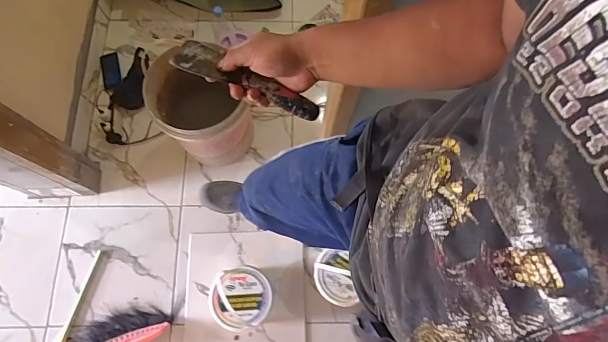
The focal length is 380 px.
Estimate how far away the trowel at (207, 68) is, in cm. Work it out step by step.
Edge pixels: (178, 50), (320, 108)
True size ~ 20.3 cm
Apparent size = sqrt((320 - 178)**2 + (108 - 50)**2) = 153 px
Distance from the camera = focal length * true size / apparent size = 380 * 20.3 / 153 = 50.4 cm
